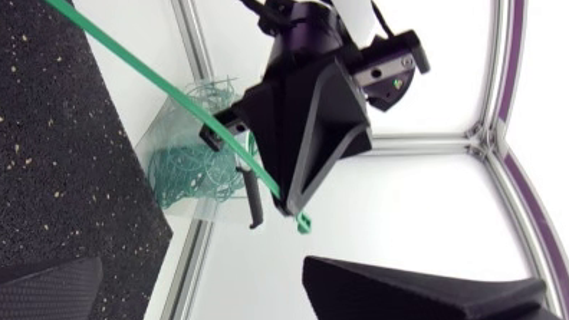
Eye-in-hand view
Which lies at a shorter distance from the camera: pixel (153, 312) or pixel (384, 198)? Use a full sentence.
From the camera's viewpoint, the closer of pixel (153, 312) and pixel (384, 198) is pixel (153, 312).
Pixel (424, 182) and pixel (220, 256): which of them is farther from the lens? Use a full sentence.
Comparing how far pixel (424, 182) and pixel (220, 256) are from the camera, the farther is pixel (424, 182).
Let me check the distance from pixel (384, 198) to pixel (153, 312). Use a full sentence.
The segment joining pixel (384, 198) and pixel (153, 312) has a length of 55.3cm.
